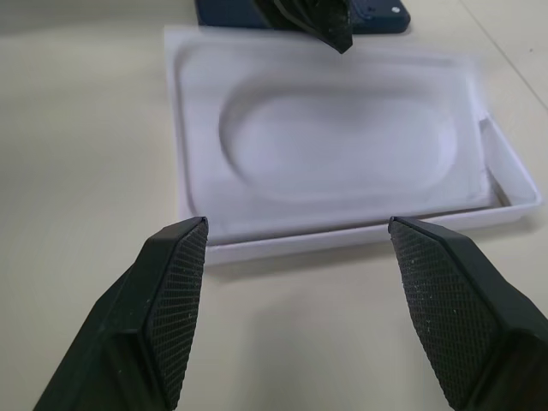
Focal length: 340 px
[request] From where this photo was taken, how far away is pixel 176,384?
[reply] I'd say 70 millimeters.
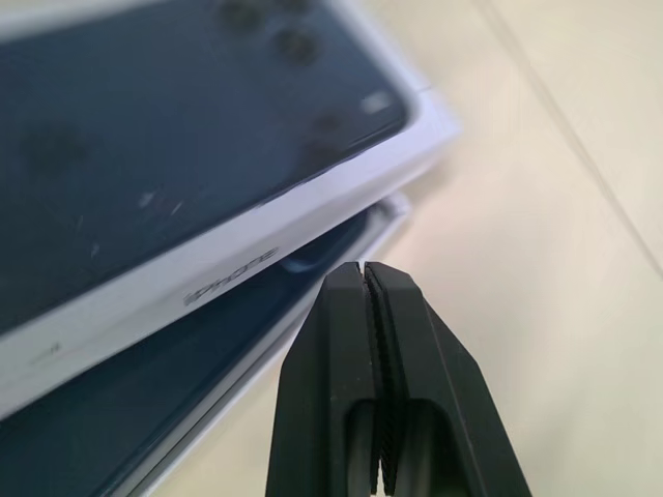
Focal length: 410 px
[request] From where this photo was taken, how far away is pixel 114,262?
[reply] I'd say 100 millimeters.
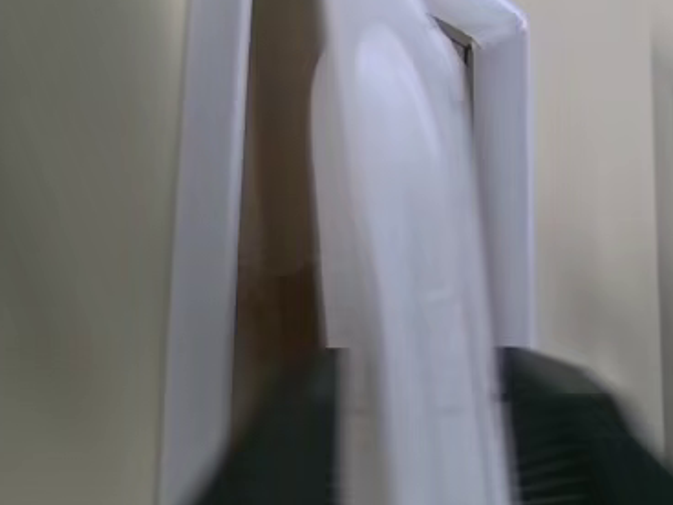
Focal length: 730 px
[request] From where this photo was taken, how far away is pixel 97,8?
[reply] I'd say 144 millimeters.
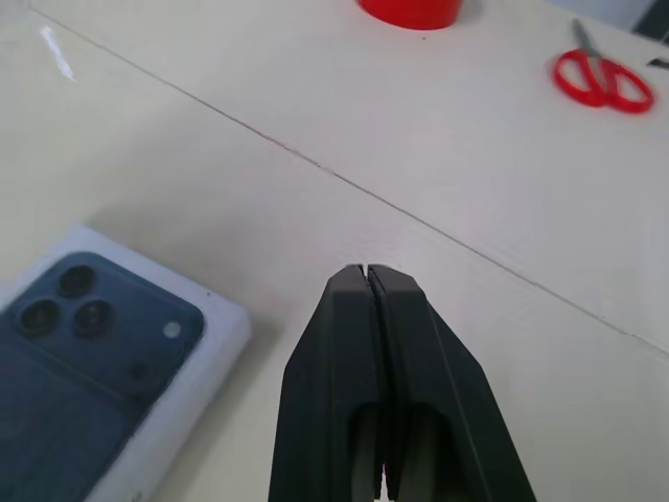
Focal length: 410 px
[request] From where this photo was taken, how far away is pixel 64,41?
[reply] I'd say 337 millimeters.
